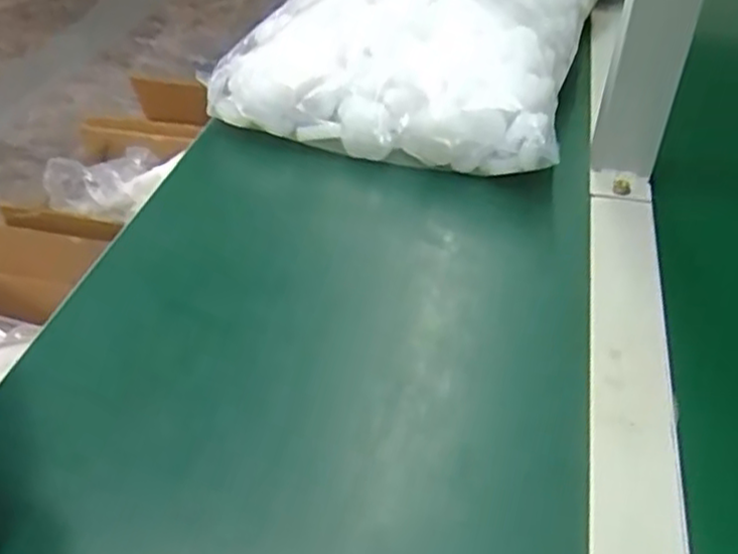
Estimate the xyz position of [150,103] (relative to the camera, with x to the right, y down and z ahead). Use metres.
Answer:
(-0.335, -0.266, 1.090)

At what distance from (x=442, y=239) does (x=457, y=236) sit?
0.011m

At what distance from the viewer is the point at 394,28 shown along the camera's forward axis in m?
0.517

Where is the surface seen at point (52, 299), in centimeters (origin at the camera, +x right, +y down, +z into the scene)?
(-40.0, 2.9, 89.1)

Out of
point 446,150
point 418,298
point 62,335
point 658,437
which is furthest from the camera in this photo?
point 446,150

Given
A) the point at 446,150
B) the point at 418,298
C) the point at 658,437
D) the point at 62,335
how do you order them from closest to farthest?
the point at 658,437, the point at 62,335, the point at 418,298, the point at 446,150

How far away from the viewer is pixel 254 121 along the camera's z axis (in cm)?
52.7

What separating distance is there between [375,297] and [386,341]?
0.134ft

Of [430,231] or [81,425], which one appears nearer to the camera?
[81,425]

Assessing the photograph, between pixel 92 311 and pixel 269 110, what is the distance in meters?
0.202

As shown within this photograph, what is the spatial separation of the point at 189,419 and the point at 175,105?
80.0 centimetres

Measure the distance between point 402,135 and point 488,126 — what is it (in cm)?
6.2

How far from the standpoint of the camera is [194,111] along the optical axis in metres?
1.052

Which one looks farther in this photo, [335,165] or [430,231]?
[335,165]

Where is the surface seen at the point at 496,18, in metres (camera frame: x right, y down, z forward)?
(0.090, -0.182, 0.513)

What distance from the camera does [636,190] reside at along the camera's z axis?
49.7 centimetres

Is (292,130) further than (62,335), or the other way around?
(292,130)

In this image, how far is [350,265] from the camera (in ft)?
1.488

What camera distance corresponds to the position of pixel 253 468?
1.135ft

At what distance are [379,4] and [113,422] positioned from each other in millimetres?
361

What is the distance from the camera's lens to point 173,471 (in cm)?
34.3

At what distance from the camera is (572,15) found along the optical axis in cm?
61.3

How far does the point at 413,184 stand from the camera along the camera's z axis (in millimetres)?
513
